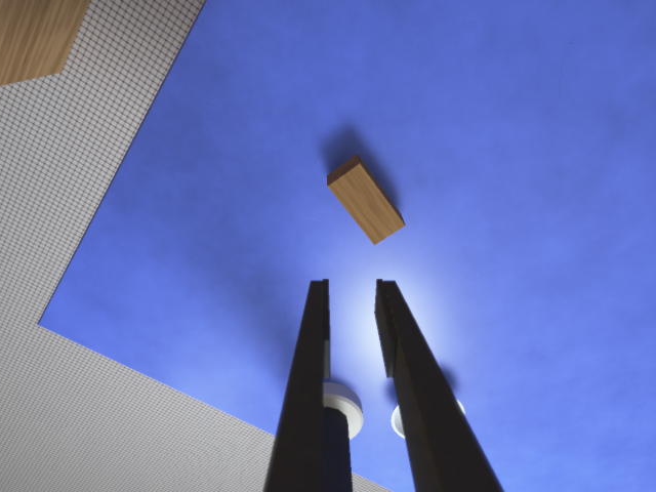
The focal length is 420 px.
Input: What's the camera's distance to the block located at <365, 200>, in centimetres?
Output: 35.6 cm.
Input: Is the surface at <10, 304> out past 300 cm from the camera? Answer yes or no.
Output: No.
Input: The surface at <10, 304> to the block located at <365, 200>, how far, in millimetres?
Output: 1293 mm.
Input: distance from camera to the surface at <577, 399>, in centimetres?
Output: 51.0 cm.
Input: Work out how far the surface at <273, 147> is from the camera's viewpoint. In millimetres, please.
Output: 360 mm.
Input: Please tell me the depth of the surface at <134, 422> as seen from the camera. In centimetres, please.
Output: 145.3 cm.
